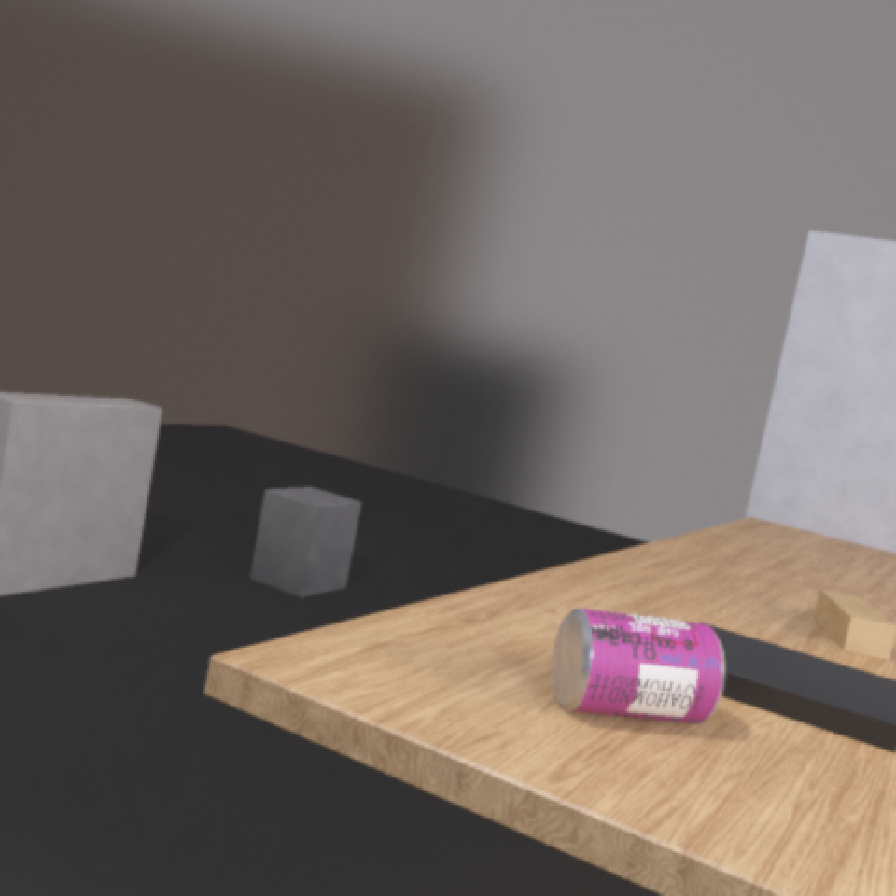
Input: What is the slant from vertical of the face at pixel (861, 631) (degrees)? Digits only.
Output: 1
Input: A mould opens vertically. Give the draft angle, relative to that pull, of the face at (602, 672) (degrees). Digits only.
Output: 6
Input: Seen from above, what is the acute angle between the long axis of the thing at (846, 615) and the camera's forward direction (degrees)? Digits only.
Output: 6
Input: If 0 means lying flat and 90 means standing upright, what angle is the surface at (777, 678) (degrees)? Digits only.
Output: 2
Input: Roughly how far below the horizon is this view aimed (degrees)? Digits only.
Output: 6
